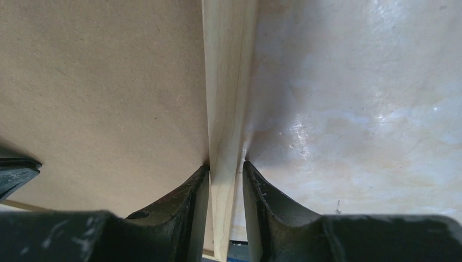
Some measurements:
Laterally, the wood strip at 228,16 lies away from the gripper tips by 3 millimeters right.
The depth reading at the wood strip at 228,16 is 81 millimeters.
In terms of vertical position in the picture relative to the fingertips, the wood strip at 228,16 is further up.
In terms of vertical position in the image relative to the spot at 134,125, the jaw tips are further down.
